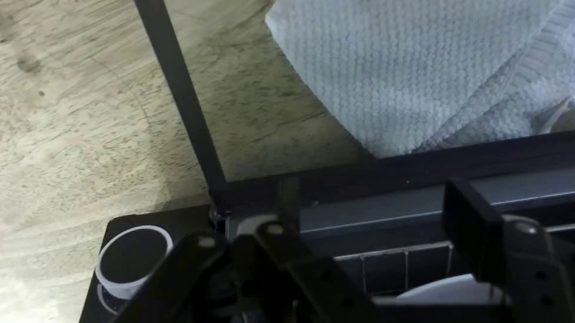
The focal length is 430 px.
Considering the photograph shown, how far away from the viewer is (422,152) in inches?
10.55

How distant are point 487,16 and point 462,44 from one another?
0.018m

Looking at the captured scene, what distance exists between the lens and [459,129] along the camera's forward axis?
0.274 metres

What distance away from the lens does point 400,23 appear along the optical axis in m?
0.227

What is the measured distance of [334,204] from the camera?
28.8cm

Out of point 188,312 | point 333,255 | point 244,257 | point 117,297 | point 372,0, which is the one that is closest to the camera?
point 188,312

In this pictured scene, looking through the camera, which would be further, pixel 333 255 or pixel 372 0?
pixel 333 255

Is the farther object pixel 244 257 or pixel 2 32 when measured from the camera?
pixel 2 32

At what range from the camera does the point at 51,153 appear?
0.941ft

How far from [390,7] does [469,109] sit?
3.23 inches

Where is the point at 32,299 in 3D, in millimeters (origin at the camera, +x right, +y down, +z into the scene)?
(-212, 114, 370)

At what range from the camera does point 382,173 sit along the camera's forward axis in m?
0.277

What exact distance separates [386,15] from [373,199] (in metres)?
0.119

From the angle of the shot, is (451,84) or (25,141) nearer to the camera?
(451,84)

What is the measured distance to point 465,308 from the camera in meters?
0.094

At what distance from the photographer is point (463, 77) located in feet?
0.809

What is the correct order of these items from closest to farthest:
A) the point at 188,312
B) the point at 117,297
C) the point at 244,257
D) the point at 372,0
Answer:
the point at 188,312 → the point at 244,257 → the point at 372,0 → the point at 117,297

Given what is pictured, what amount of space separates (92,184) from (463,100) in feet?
0.818

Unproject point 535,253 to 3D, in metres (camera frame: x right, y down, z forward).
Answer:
(0.060, 0.022, 0.106)

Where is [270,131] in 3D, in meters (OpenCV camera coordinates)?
(-0.011, -0.020, 0.284)

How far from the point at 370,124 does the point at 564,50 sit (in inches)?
4.68

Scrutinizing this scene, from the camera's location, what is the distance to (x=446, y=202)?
0.164m

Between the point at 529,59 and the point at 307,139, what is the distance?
0.140m
